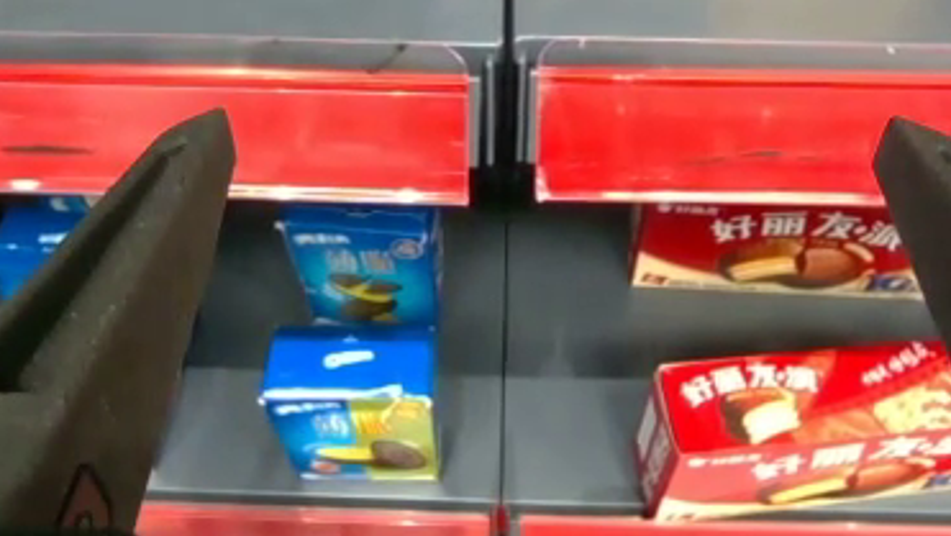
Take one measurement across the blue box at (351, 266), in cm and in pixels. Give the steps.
True span ~ 10.4 cm
Opposite edges: (296, 266), (439, 266)
Span in pixels = 439 - 296 = 143 px
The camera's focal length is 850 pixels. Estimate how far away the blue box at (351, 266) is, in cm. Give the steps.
Depth = focal length * true span / span in pixels = 850 * 10.4 / 143 = 61.8 cm
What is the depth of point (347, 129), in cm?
25.4
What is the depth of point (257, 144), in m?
0.255
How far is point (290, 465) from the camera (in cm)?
59.1
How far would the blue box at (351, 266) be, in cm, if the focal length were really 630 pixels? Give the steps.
Depth = focal length * true span / span in pixels = 630 * 10.4 / 143 = 45.8 cm
